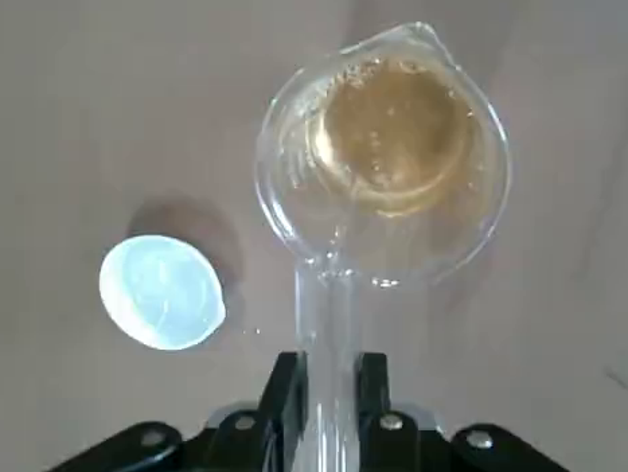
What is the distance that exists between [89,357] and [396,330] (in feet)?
0.63

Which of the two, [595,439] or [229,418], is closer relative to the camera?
[229,418]

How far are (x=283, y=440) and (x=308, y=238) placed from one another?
0.15m

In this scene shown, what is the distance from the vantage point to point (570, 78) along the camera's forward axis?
22.3cm

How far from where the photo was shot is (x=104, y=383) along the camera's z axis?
1.137 feet

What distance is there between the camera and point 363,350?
0.987ft

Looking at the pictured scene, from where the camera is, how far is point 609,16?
0.21 metres

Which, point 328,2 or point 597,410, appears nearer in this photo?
point 328,2

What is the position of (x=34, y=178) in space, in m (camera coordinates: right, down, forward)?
(-0.151, -0.032, 0.296)

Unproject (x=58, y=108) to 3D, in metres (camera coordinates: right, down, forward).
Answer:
(-0.130, -0.066, 0.276)

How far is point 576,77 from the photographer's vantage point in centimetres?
22.3

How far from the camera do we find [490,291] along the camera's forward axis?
27.2 cm

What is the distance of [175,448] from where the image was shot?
0.11 m

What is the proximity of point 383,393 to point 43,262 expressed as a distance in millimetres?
259

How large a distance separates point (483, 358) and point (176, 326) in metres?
0.17

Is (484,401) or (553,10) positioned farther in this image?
(484,401)

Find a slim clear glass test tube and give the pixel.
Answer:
(326, 327)

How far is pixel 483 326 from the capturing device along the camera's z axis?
0.28m
